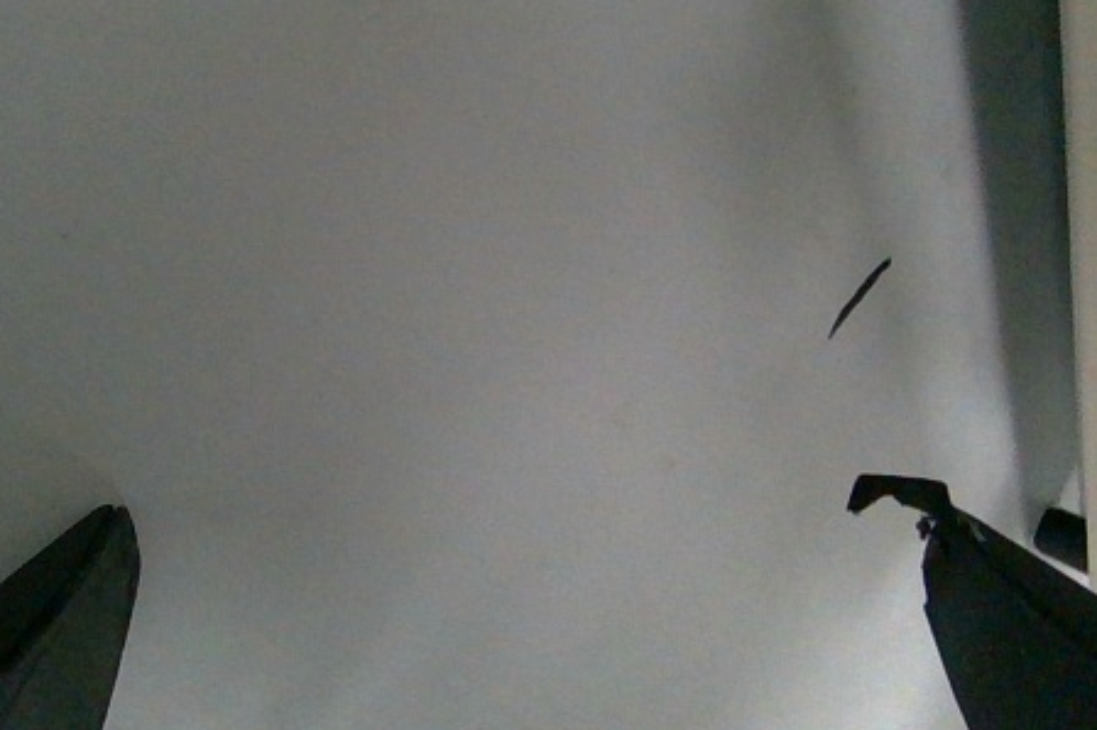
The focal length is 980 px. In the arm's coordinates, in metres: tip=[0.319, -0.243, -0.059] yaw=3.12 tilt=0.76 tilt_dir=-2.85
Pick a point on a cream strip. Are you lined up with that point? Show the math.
Cream strip: at (1095, 77)
Where the gripper would land if lowered vertically: (385, 450)
Gap right in the image ≈ 0.113 m
Gap up in the image ≈ 0.042 m
Image right, in the arm's axes = (cos(yaw), sin(yaw)) = (cos(3.12), sin(3.12)) = (-1.000, 0.022)
Image up, in the arm's axes = (-sin(yaw), cos(yaw)) = (-0.022, -1.000)
Move = gap right × image right + gap up × image up = 0.113 × (-1.000, 0.022) + 0.042 × (-0.022, -1.000) = (-0.114, -0.040) m
New position = tip + move = (0.319, -0.243) + (-0.114, -0.040) = (0.205, -0.283) m
Length of the move = √((-0.114)² + (-0.040)²) = 0.121 m
Lined up (within 0.02 m)? 0.121 ≥ 0.02, so no
